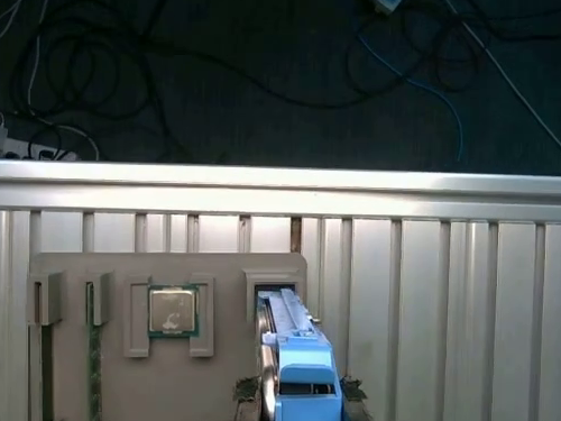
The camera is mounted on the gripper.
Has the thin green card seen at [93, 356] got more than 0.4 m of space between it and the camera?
No
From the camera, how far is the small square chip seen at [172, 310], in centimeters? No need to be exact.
Around 32 cm
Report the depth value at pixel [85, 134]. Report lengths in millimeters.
Around 1141 mm
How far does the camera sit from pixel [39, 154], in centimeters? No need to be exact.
Around 111 cm
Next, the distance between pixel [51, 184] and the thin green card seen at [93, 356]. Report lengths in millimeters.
Around 133 mm
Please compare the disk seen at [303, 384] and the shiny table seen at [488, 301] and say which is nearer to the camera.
The disk
